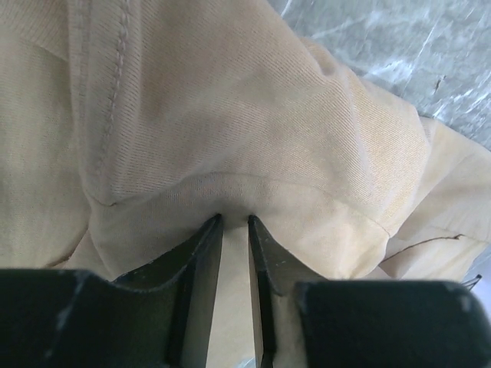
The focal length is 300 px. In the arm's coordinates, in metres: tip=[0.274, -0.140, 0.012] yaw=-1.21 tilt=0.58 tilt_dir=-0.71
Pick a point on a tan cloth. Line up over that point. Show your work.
Tan cloth: pixel (202, 113)
Going straight down, the gripper lands at: (232, 221)
Gap right in the picture ≈ -0.012 m
Gap up in the picture ≈ 0.059 m
Picture right, in the arm's axes = (cos(yaw), sin(yaw)) = (cos(-1.21), sin(-1.21)) = (0.353, -0.936)
Picture up, in the arm's axes = (-sin(yaw), cos(yaw)) = (0.936, 0.353)
Move = gap right × picture right + gap up × picture up = -0.012 × (0.353, -0.936) + 0.059 × (0.936, 0.353) = (0.051, 0.032) m
Goal = tip + move = (0.274, -0.140) + (0.051, 0.032) = (0.325, -0.108) m
Length of the move = √(0.051² + 0.032²) = 0.060 m
Lined up before moving (within 0.02 m)? 0.060 ≥ 0.02, so no
